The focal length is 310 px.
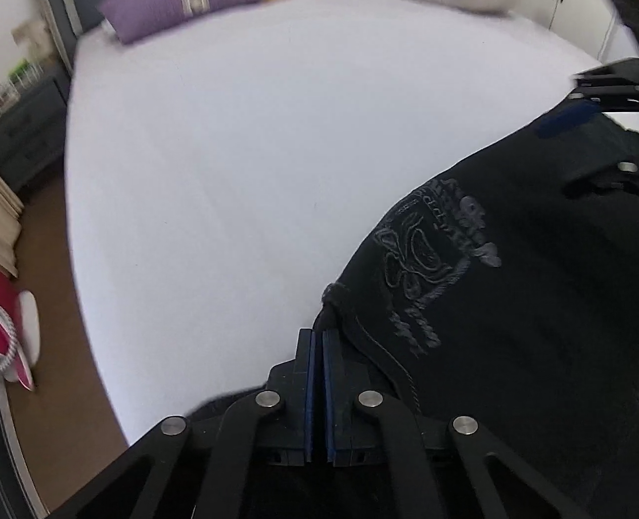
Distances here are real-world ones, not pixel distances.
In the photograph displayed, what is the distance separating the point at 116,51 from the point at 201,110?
1.776 ft

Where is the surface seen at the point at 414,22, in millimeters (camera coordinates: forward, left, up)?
(454, -189, 473)

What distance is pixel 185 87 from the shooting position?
0.297m

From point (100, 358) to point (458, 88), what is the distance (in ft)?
1.365

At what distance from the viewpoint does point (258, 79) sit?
0.959ft

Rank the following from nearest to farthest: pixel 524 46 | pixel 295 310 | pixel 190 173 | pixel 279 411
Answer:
pixel 279 411
pixel 295 310
pixel 190 173
pixel 524 46

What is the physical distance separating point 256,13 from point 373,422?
750mm

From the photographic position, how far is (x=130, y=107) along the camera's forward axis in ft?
0.940

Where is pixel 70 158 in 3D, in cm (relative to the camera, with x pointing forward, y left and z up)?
(24.4, 28.0, 11.3)

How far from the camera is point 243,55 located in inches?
13.43

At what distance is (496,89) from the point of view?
301 mm

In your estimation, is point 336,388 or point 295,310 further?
point 295,310

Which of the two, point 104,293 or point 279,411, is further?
point 104,293

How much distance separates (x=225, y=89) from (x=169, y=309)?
0.250 m

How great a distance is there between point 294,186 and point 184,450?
0.569ft

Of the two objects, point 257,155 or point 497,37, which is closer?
point 257,155

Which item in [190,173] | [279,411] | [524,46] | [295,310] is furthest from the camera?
[524,46]

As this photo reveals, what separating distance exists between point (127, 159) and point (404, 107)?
0.263m

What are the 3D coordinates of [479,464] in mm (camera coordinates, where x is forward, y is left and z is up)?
(50, -36, -46)

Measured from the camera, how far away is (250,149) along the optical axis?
22.4cm

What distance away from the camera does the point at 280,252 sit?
0.173m

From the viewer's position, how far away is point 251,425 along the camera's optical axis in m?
0.064

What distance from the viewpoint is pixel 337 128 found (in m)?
0.237
